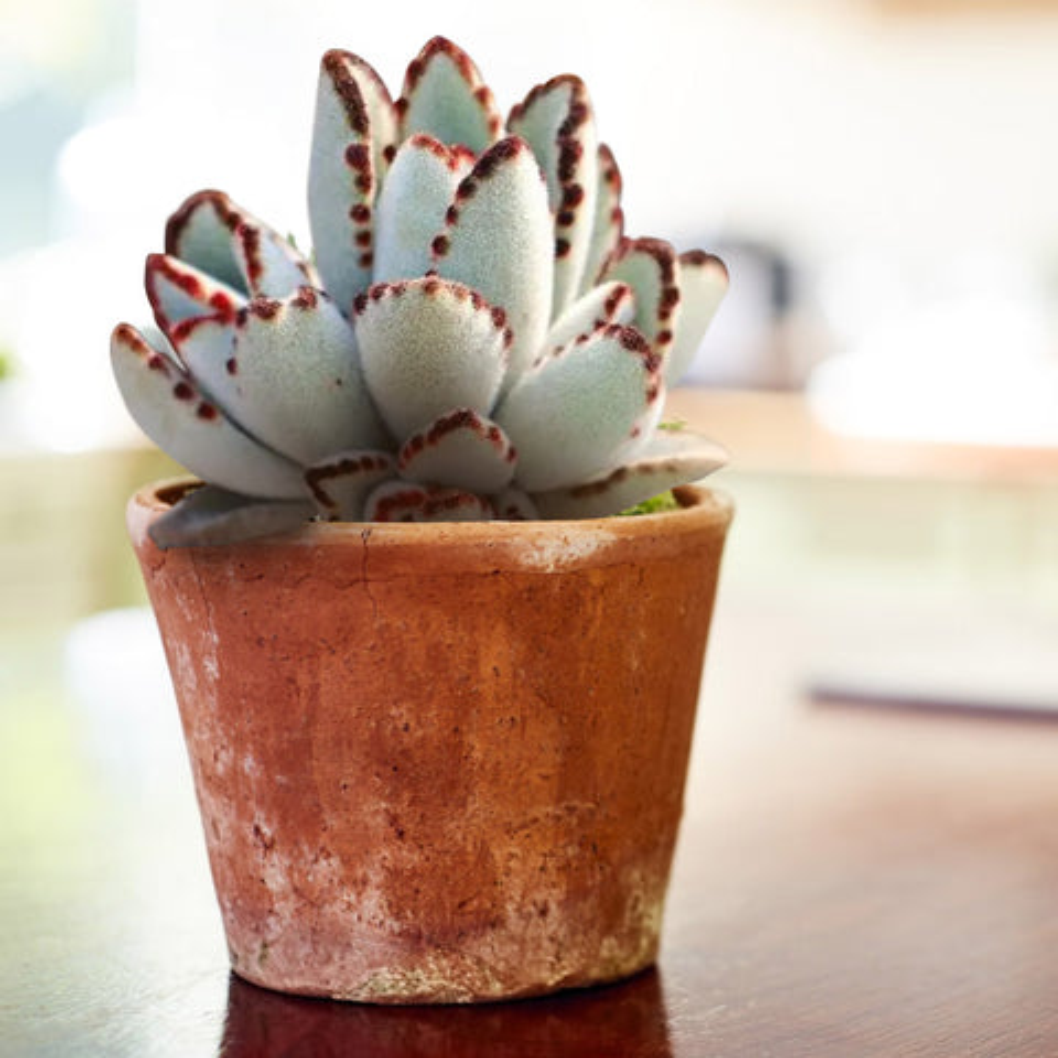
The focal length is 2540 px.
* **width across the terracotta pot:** 76 mm
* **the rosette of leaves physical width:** 90 mm
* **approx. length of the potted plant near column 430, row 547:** 142 mm
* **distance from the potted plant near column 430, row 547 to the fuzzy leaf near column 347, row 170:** 60 mm
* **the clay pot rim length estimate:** 92 mm
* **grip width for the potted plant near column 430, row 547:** 87 mm
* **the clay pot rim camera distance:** 373 mm
